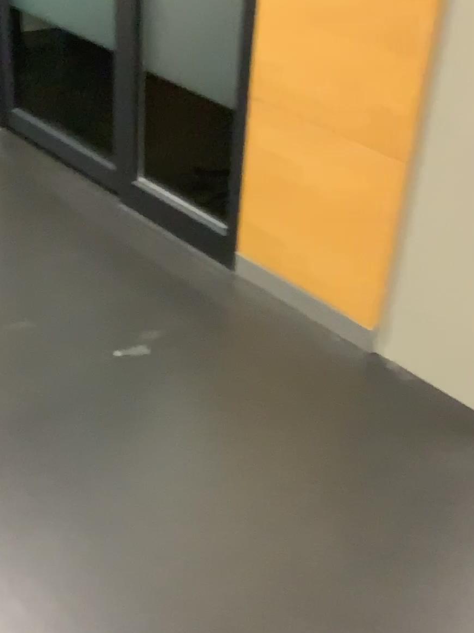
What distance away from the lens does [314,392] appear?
7.76 feet

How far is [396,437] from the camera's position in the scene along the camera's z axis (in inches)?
87.3

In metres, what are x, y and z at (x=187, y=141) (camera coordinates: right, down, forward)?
(-0.21, -0.73, 3.72)

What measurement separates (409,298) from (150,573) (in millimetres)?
1099

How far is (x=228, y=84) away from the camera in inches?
111

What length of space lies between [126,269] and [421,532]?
4.53 ft

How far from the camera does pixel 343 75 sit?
2.37m

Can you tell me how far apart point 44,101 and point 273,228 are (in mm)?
1761

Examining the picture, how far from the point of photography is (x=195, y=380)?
237 cm

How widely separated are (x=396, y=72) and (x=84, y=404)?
1148 mm

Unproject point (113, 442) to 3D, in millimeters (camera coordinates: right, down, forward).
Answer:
(-298, 303, 2115)

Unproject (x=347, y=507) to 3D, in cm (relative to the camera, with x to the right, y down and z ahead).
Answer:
(25, 44, 198)

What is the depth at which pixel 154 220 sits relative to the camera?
10.4 feet

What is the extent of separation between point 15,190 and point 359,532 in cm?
201

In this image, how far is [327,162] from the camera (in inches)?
99.0

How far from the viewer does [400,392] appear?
2393 millimetres

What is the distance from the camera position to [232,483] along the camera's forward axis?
2.03m
